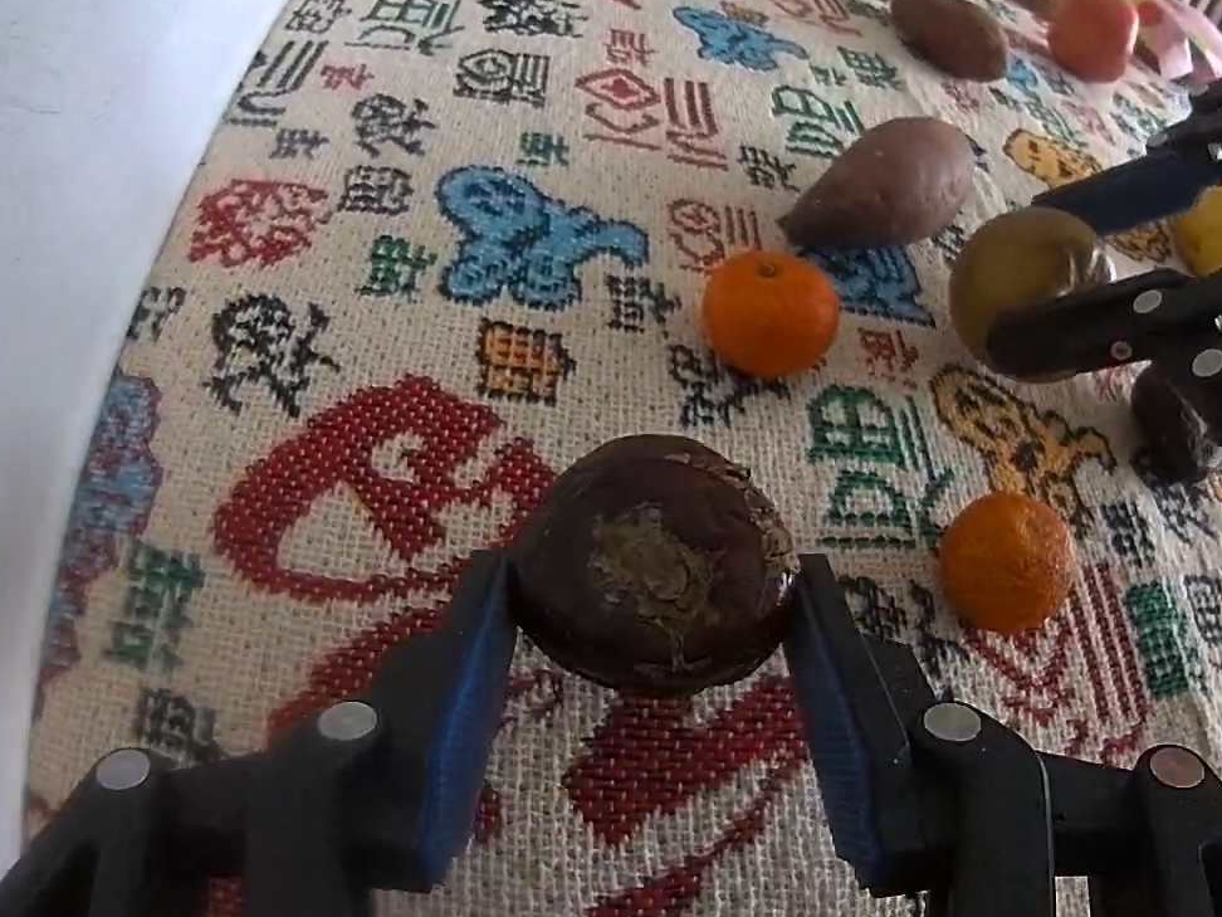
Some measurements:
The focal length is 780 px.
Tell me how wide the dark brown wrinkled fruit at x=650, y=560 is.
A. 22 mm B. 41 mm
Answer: B
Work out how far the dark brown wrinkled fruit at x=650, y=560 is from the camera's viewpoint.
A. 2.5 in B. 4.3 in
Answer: B
